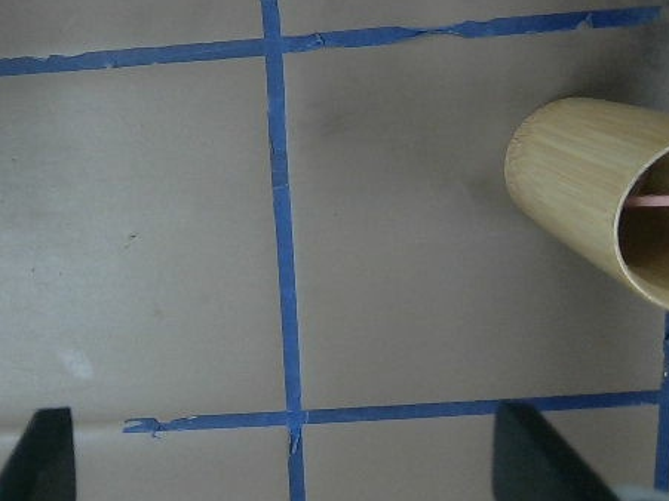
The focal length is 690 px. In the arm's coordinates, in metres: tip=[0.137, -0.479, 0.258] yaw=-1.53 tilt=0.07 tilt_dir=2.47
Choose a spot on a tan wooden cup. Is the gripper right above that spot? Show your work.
Tan wooden cup: pixel (583, 153)
Spot straight below the gripper: (268, 205)
Offset right in the picture ~ 0.148 m
Offset up in the picture ~ 0.041 m
Picture right, in the arm's axes = (cos(yaw), sin(yaw)) = (cos(-1.53), sin(-1.53)) = (0.041, -0.999)
Picture up, in the arm's axes = (-sin(yaw), cos(yaw)) = (0.999, 0.041)
Move = offset right * picture right + offset up * picture up = 0.148 * (0.041, -0.999) + 0.041 * (0.999, 0.041) = (0.047, -0.146) m
Goal = tip + move = (0.137, -0.479) + (0.047, -0.146) = (0.184, -0.625) m
Length of the move = sqrt(0.047**2 + (-0.146)**2) = 0.153 m
Lined up (within 0.02 m)? 0.153 >= 0.02, so no
